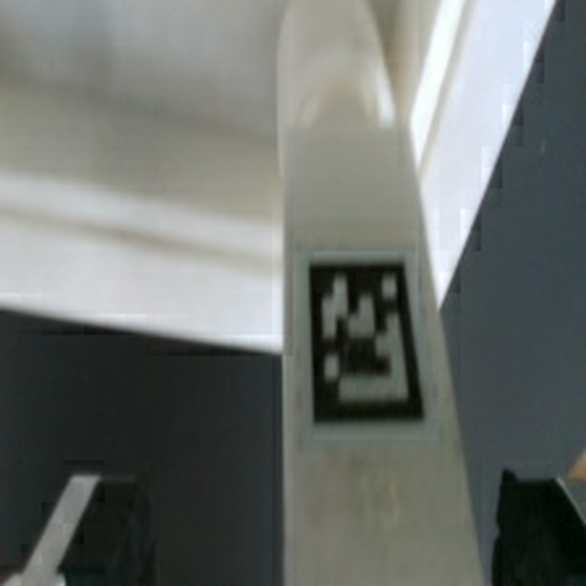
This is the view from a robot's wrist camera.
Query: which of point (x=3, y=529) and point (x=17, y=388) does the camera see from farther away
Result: Point (x=3, y=529) is further away.
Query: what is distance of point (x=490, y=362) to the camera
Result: It's about 23.0 cm away.
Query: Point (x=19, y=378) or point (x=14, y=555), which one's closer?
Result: Closer: point (x=19, y=378)
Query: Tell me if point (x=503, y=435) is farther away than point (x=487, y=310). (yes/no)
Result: Yes.
